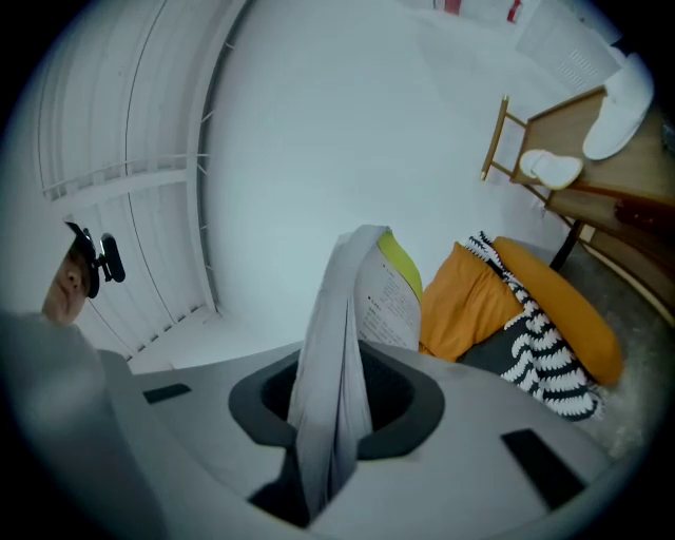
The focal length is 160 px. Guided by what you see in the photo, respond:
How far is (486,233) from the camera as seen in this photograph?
0.594m

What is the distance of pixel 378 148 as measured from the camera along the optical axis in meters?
0.637

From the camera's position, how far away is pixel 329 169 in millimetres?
743

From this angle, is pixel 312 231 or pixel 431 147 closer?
pixel 431 147

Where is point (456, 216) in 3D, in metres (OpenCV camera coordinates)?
(0.556, -0.231, 0.646)

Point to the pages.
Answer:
[384,296]

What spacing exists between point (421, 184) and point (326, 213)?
1.652 feet

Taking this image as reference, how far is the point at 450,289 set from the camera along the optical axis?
2.016 feet

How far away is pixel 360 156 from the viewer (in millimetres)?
678

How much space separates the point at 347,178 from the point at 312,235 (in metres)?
0.374

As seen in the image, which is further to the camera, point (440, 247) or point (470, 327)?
point (440, 247)

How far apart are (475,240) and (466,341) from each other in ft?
1.527

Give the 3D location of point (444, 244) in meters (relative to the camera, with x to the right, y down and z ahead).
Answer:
(0.524, -0.105, 0.711)

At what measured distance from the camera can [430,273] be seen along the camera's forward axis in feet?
2.584

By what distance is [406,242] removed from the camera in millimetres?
780

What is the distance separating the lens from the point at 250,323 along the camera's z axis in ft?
5.177

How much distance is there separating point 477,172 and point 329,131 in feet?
2.422
